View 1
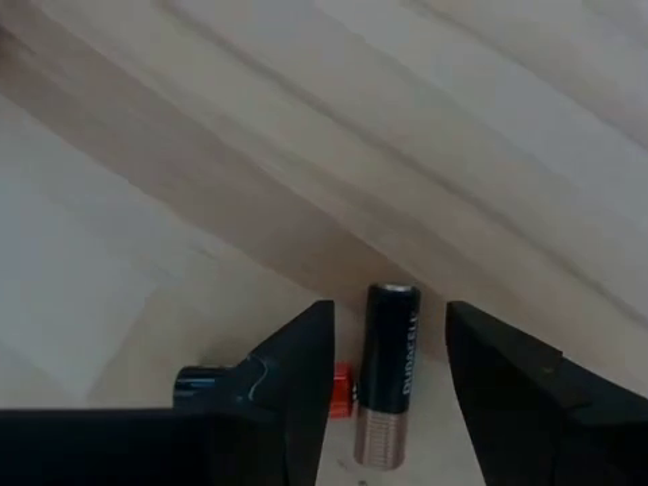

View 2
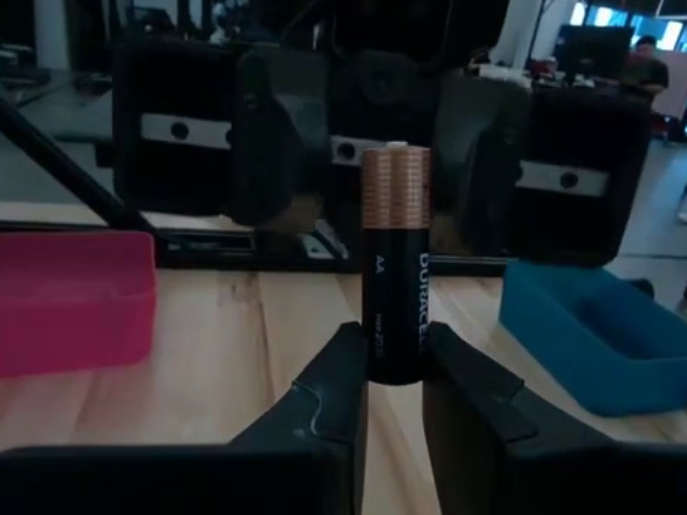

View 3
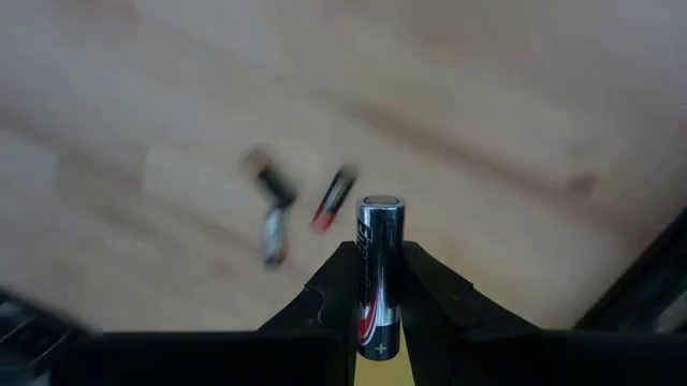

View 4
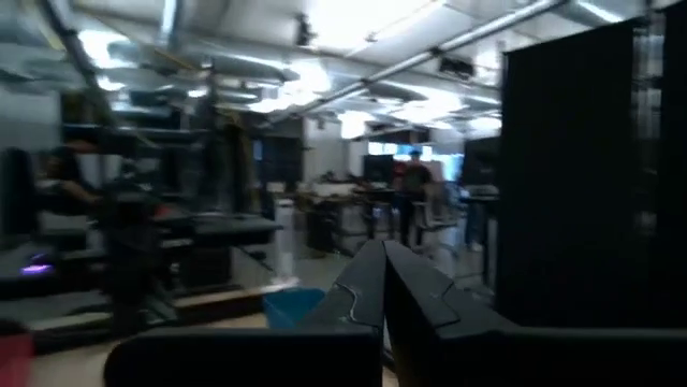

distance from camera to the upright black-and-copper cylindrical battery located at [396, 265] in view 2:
0.099 meters.
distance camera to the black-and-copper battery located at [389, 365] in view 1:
0.112 meters.
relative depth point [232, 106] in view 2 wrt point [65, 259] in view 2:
-0.293 meters.
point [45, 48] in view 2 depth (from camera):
3.864 meters.
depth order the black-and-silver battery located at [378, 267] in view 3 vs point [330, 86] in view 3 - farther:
Point [330, 86] in view 3.
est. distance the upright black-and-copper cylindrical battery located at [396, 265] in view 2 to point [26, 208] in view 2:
0.659 meters.
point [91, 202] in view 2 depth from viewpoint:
0.496 meters.
